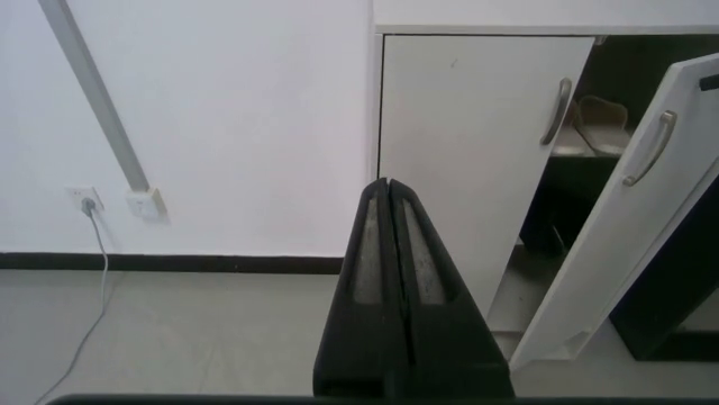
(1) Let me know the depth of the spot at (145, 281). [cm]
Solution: about 100.0 centimetres
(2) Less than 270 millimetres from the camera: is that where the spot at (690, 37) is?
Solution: no
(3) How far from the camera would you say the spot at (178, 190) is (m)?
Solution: about 0.846 metres
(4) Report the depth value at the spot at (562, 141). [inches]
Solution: about 21.6 inches
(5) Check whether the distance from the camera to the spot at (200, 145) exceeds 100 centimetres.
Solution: no
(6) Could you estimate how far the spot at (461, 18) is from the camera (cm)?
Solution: about 38.1 centimetres
